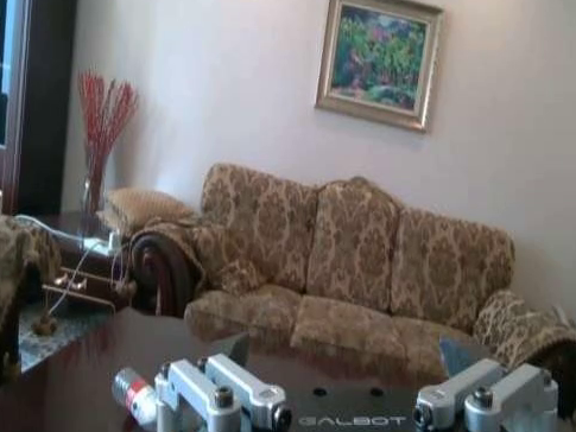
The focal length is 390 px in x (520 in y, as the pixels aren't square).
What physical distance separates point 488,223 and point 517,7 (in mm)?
1189

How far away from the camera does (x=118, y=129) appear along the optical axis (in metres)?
2.961

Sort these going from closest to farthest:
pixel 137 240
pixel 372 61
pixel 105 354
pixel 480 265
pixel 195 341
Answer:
pixel 105 354
pixel 195 341
pixel 137 240
pixel 480 265
pixel 372 61

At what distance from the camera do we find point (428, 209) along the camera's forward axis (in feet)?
9.226

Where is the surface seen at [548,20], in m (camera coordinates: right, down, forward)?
(1.879, -1.059, 2.623)

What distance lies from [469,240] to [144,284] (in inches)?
79.07

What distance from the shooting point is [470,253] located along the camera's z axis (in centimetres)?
246.0

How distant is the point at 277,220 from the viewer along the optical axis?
261.7 cm

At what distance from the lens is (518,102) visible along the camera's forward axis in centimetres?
268.6

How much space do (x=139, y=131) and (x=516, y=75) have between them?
283.3 centimetres

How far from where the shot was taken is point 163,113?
3029mm

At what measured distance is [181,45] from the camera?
297.7 cm

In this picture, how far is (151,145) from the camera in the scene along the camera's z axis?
3.056m

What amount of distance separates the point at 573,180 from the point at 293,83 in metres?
2.134

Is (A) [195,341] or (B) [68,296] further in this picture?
(B) [68,296]

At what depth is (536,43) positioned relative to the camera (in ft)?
8.674

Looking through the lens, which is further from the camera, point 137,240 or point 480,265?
point 480,265

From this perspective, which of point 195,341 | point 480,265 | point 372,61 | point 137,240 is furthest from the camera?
point 372,61

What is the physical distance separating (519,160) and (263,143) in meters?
1.910

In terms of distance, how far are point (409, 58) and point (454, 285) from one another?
1.267 meters

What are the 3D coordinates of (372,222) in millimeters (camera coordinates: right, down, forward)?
(580, 33, 2584)

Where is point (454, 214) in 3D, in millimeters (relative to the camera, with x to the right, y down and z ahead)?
(1249, -11, 2790)

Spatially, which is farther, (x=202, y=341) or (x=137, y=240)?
(x=137, y=240)
